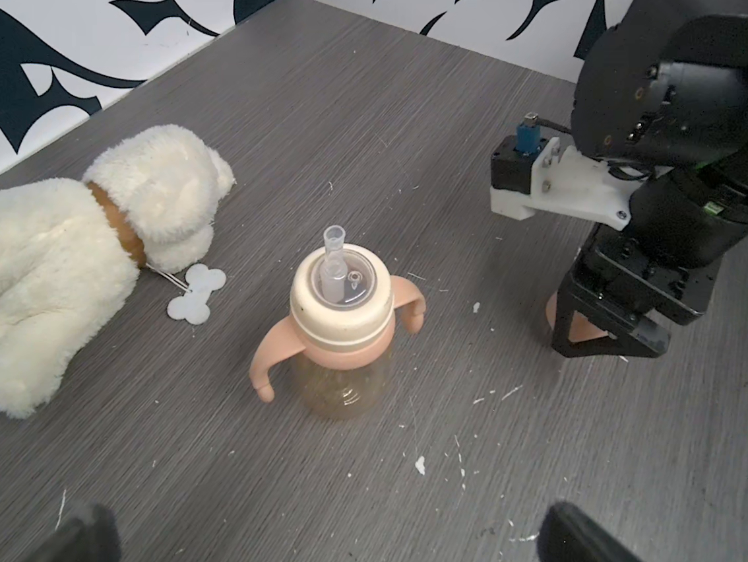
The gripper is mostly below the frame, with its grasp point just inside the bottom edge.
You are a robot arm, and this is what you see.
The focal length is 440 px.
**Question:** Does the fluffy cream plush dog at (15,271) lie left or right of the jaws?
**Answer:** left

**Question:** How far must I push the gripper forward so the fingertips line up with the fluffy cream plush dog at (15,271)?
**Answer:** roughly 19.4 cm

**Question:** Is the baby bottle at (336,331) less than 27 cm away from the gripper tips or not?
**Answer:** yep

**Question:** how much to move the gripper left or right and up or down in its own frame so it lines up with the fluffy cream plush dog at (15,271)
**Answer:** left by 19.6 cm, then down by 3.6 cm

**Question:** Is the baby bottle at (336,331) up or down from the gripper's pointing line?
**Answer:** down

